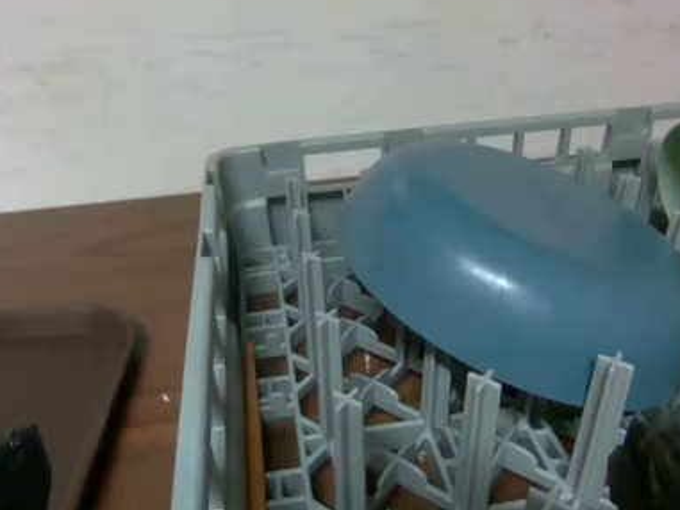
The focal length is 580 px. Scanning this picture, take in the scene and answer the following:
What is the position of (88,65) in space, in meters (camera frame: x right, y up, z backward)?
(-0.232, 0.175, -0.526)

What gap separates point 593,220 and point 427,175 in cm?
8.8

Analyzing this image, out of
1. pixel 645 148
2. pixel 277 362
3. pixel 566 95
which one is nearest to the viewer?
pixel 277 362

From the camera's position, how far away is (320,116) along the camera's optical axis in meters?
0.585

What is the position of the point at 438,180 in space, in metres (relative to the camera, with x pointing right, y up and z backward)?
(0.049, 0.037, -0.293)

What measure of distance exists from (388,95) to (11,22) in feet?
1.151

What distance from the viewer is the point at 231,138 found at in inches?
22.87

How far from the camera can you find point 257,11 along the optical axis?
52.8cm

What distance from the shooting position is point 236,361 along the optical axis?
0.305 meters

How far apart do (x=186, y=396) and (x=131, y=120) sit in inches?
16.70

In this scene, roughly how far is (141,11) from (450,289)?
16.49 inches

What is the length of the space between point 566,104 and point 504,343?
46.4cm

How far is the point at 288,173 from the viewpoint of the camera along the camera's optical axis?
438mm

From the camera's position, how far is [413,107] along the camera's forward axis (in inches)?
23.43

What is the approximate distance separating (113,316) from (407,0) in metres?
0.386

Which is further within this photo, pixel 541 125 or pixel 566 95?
pixel 566 95

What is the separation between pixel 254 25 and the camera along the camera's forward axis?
1.751 feet

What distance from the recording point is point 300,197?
447mm

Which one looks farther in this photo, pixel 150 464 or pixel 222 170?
pixel 222 170

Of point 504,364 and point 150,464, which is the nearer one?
point 504,364

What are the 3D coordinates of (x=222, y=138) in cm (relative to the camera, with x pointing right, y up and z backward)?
(-11.9, 11.7, -58.0)

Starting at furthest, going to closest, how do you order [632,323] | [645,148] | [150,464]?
[645,148], [150,464], [632,323]

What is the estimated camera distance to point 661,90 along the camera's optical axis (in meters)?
0.630
